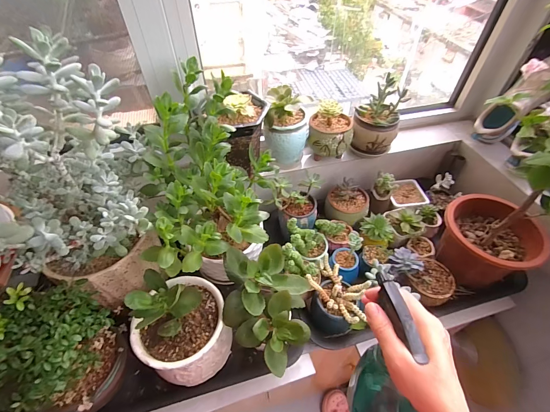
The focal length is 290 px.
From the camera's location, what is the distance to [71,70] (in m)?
0.32

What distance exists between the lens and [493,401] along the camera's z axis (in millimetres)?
891

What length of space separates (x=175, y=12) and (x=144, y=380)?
680 mm

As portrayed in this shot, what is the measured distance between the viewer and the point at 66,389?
1.510ft

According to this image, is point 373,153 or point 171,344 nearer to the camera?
point 171,344

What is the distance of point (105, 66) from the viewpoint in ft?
3.33

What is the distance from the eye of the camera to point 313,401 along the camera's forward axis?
114.4 cm

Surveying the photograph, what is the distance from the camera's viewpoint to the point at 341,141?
676 millimetres

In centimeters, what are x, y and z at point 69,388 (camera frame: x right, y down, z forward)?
(-33.1, 29.5, 46.2)

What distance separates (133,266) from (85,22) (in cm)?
94.9

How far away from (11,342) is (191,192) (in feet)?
0.95

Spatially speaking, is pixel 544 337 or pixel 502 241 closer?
pixel 502 241

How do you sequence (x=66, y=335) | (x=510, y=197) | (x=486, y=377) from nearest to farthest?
(x=66, y=335)
(x=510, y=197)
(x=486, y=377)

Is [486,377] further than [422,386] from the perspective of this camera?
Yes

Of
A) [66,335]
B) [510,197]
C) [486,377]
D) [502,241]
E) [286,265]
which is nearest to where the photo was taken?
[66,335]

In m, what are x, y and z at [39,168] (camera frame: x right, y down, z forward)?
(-0.347, -0.056, 0.423)

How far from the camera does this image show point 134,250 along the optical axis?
1.690 ft

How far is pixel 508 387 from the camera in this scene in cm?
84.7

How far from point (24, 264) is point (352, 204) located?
2.156 feet

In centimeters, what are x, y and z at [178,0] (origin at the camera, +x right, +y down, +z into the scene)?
(-16.1, -34.5, 48.1)

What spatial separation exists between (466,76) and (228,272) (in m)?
0.83

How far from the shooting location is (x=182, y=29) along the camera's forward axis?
0.51 m

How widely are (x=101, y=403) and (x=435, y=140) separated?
959mm
